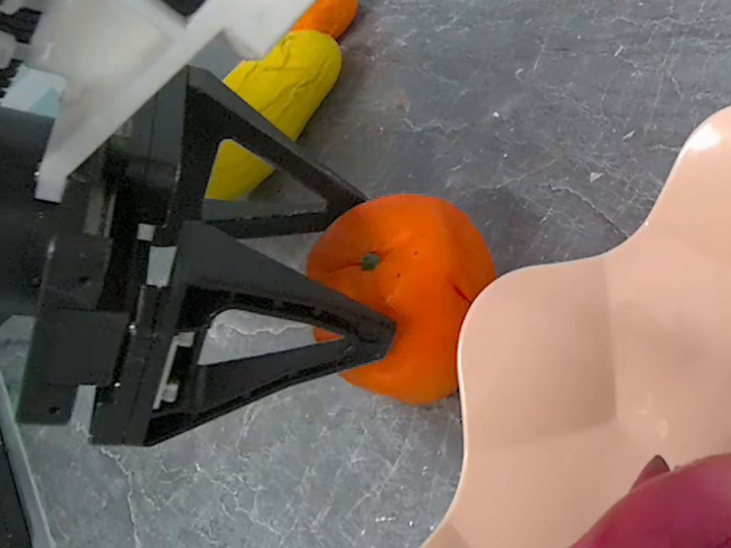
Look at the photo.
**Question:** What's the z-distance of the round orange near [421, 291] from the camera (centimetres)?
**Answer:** Around 28.1 centimetres.

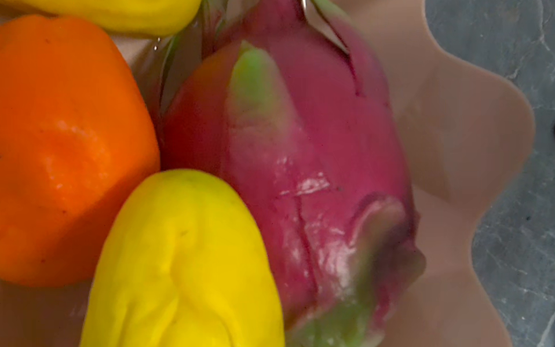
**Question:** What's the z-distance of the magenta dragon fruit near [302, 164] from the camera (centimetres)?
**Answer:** Around 11.0 centimetres.

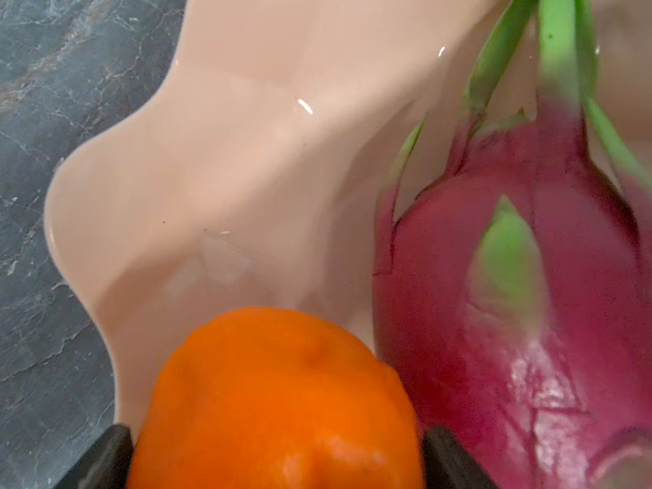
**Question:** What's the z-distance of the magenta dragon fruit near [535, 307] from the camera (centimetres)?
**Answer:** Around 11.2 centimetres.

